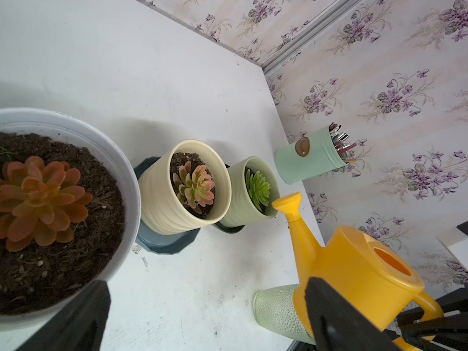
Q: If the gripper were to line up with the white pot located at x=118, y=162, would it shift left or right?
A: left
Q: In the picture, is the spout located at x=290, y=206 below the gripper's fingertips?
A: No
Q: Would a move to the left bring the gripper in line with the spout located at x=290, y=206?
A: No
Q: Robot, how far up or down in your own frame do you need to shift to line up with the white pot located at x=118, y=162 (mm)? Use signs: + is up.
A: 4
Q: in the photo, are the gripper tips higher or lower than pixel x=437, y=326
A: Higher
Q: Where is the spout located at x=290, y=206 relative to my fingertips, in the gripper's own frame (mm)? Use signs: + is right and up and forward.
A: 111, -94, 181
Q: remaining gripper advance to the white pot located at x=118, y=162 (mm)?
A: 110
